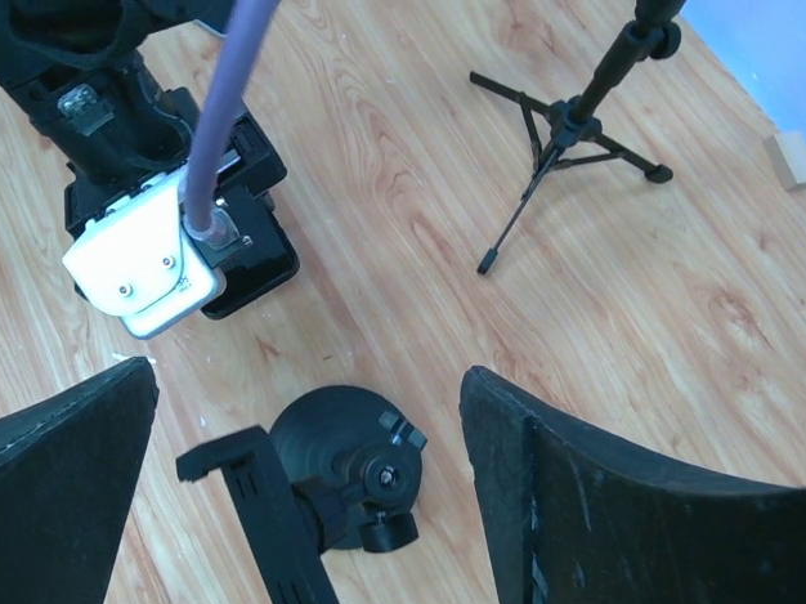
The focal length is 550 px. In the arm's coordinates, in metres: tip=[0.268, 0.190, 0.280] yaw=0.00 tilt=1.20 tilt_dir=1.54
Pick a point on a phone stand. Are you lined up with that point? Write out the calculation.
Phone stand: pixel (327, 484)
Spot straight below the gripper: (297, 446)
Gap right in the image ≈ 0.009 m
Gap up in the image ≈ -0.029 m
Image right, in the arm's axes = (cos(yaw), sin(yaw)) = (cos(0.00), sin(0.00)) = (1.000, 0.000)
Image up, in the arm's axes = (-sin(yaw), cos(yaw)) = (0.000, 1.000)
Move = gap right × image right + gap up × image up = 0.009 × (1.000, 0.000) + (-0.029) × (0.000, 1.000) = (0.009, -0.029) m
Goal = tip + move = (0.268, 0.190) + (0.009, -0.029) = (0.277, 0.161) m
Length of the move = √(0.009² + (-0.029)²) = 0.030 m
Lined up (within 0.02 m)? 0.030 ≥ 0.02, so no
